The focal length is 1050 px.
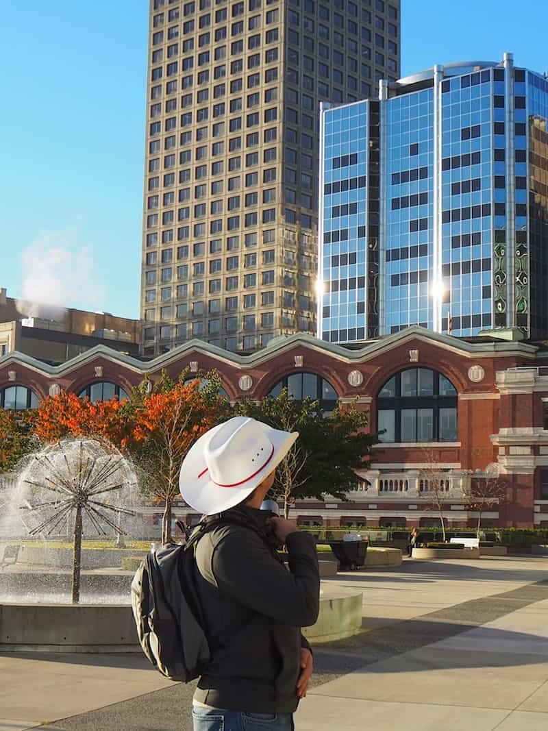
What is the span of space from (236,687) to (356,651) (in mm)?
10197

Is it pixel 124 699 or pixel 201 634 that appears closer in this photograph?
pixel 201 634

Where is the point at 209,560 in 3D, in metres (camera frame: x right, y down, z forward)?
(-0.28, 0.84, 4.50)

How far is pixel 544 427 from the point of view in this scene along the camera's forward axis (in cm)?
6028

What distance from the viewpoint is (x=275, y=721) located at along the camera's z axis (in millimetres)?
4473

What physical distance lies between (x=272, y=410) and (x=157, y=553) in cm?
4415

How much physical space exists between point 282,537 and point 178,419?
35.4 m

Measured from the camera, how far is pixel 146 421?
38906 millimetres

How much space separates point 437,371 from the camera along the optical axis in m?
63.4

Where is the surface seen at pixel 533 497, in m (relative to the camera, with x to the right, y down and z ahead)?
(14.92, 7.55, 60.06)

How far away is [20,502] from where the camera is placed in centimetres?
3216

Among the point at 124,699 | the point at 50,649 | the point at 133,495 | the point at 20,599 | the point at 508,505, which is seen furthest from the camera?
the point at 508,505

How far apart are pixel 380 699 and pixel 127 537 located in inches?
1491

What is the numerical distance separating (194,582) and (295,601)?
18.5 inches

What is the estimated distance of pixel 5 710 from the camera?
32.1ft

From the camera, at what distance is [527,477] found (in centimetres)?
6019

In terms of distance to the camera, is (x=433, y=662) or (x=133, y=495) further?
(x=133, y=495)

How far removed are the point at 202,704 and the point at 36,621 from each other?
939 centimetres

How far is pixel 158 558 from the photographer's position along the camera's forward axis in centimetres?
465

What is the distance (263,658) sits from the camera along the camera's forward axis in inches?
177

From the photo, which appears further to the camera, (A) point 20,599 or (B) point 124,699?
(A) point 20,599

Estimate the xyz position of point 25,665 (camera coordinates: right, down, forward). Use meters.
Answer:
(-2.92, 3.52, 12.27)

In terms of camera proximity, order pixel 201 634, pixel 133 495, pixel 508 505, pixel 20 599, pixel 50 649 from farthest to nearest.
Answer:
pixel 508 505
pixel 133 495
pixel 20 599
pixel 50 649
pixel 201 634
